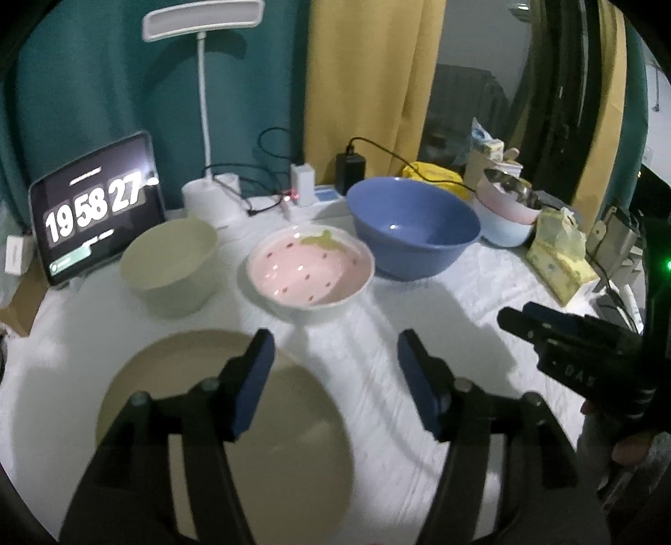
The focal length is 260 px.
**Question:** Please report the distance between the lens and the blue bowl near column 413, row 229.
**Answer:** 35.9 cm

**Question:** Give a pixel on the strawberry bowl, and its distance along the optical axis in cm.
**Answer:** column 310, row 271, 29.9 cm

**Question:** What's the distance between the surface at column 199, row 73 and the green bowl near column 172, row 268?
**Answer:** 26.7 cm

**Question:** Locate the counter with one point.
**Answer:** column 419, row 302

